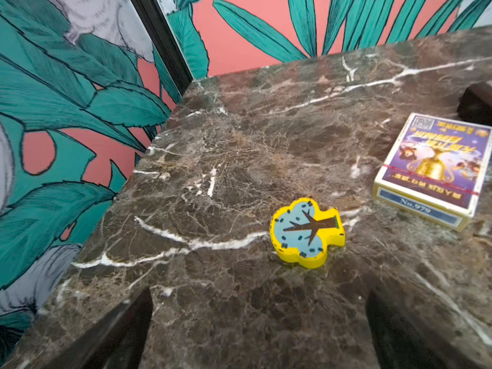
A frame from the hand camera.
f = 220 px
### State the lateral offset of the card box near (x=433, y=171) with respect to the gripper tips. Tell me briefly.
Measured left/right from the fingertips, the card box near (x=433, y=171) sits 132 mm to the right.

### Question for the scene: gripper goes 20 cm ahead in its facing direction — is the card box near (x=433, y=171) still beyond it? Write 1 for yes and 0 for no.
0

